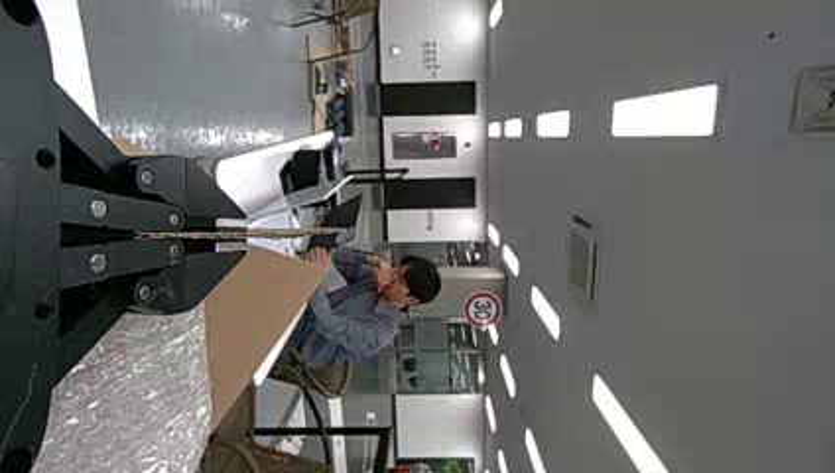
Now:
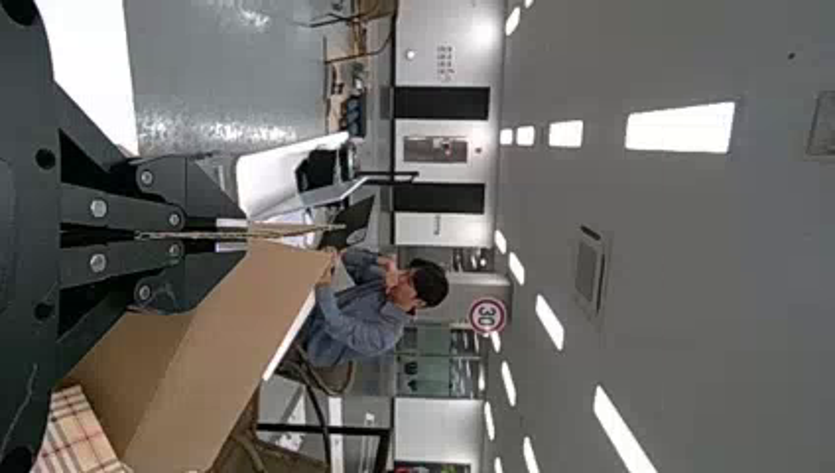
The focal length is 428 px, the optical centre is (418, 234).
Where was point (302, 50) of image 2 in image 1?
[283, 50]
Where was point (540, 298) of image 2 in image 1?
[535, 290]
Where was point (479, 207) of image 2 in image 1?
[471, 202]
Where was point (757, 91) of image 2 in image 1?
[739, 72]
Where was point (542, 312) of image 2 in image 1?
[538, 303]
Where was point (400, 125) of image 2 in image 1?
[388, 122]
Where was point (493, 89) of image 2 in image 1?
[479, 83]
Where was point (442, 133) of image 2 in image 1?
[430, 128]
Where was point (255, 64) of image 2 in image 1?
[236, 66]
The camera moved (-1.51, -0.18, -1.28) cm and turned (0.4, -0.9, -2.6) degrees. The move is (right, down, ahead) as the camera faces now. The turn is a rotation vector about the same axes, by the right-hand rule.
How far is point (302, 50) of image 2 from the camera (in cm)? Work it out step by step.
In image 1: (283, 50)
Lens distortion: small
Without the rotation = (283, 50) rotated by (-0.4, 0.9, 2.6) degrees = (299, 49)
Parallax in x = 299 - 302 = -3 px, too small to triangulate
Depth by eye ≈ 359.8 cm
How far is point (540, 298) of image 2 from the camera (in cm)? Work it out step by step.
In image 1: (535, 290)
Lens distortion: small
Without the rotation = (535, 290) rotated by (-0.4, 0.9, 2.6) degrees = (540, 299)
Parallax in y = 299 - 298 = 1 px, too small to triangulate
Depth by eye ≈ 595.6 cm
